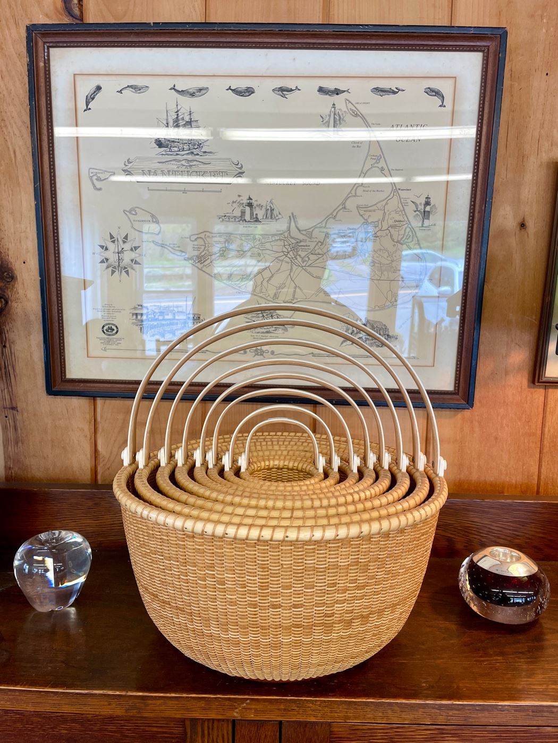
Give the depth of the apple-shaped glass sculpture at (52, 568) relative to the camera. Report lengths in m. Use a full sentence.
The estimated depth of the apple-shaped glass sculpture at (52, 568) from the camera is 0.719 meters.
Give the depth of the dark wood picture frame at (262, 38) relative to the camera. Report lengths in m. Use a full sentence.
The estimated depth of the dark wood picture frame at (262, 38) from the camera is 0.779 meters.
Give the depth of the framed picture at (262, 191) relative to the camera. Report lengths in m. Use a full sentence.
The estimated depth of the framed picture at (262, 191) from the camera is 0.815 meters.
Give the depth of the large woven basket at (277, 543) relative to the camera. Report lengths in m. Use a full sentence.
The estimated depth of the large woven basket at (277, 543) from the camera is 0.560 meters.
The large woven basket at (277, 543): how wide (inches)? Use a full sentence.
The large woven basket at (277, 543) has a width of 13.3 inches.
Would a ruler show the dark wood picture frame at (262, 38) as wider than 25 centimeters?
yes
